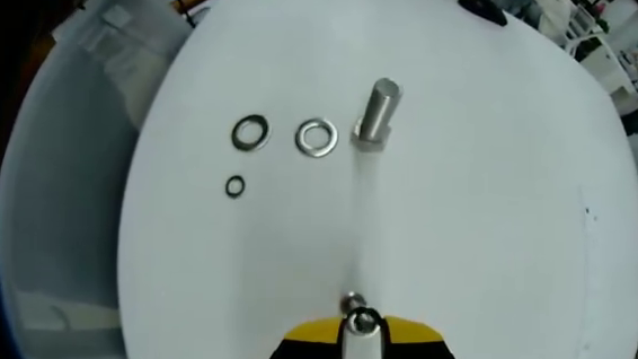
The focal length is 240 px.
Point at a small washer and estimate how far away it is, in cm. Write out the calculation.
Position in the image: (316, 123)
Edge pixels: (295, 138), (337, 138)
Apparent size = 337 − 295 = 42 px
Physical size ≈ 3.5 cm
Distance from the camera = focal length × physical size / apparent size = 240 × 3.5 / 42 = 20.0 cm
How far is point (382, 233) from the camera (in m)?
0.183
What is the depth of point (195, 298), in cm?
15.2
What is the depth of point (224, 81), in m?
0.189
